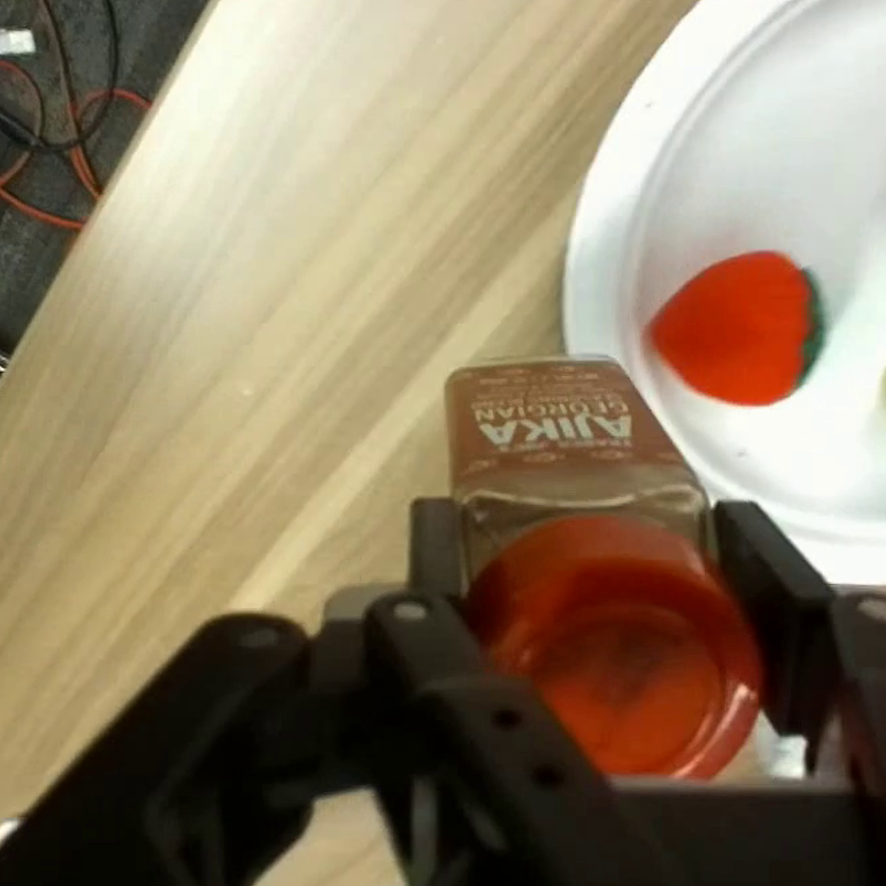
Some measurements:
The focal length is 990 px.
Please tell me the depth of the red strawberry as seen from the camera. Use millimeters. Maybe 301mm.
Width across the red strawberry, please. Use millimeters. Approximately 50mm.
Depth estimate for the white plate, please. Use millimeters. Roughly 289mm from the viewpoint.
